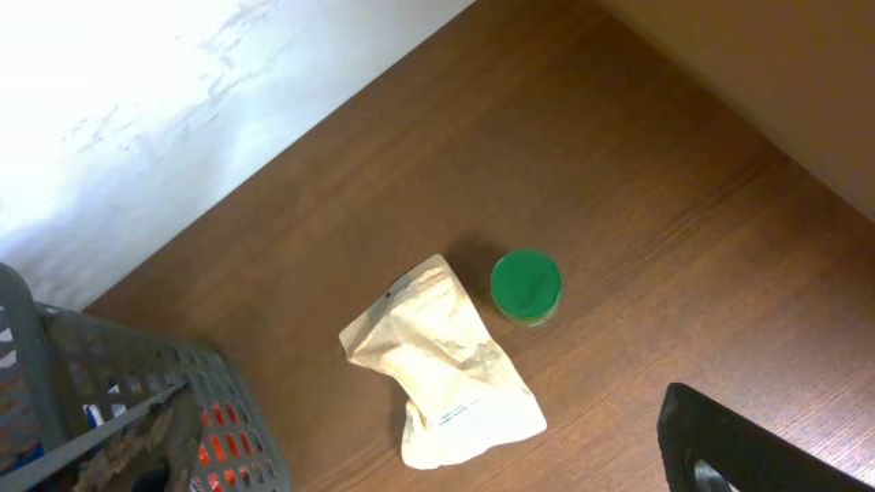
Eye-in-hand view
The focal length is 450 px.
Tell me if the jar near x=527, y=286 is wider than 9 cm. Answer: Nope.
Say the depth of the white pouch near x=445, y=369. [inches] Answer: Somewhere near 17.7 in.
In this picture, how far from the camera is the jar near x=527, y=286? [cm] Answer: That's 41.4 cm.
